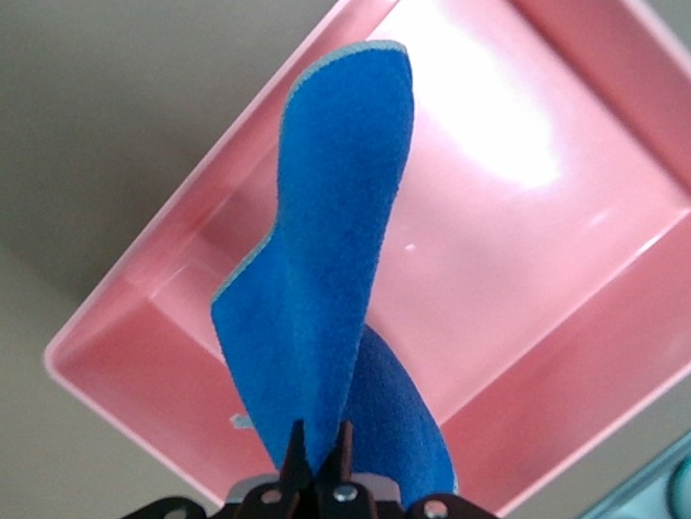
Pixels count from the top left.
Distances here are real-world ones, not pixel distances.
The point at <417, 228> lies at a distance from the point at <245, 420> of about 16.5 cm.
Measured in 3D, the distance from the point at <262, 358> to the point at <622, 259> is 27.5 cm.
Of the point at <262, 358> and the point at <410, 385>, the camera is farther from the point at <410, 385>.
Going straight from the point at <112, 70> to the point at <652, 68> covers 30.3 cm.
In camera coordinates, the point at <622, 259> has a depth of 35.0 cm.
